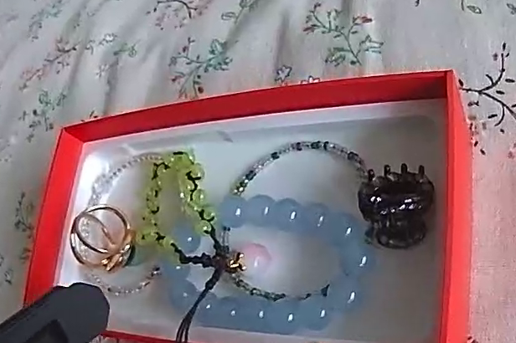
If this photo were printed and then turned round through a full circle, which side would the red box at (440, 88) be on, right or left?
right

If I push the red box at (440, 88) from its right side, will it move toward the centre or away from the centre of the photo?
toward the centre

Which side of the photo is the black hair clip at (394, 205) not on, left or right?
left

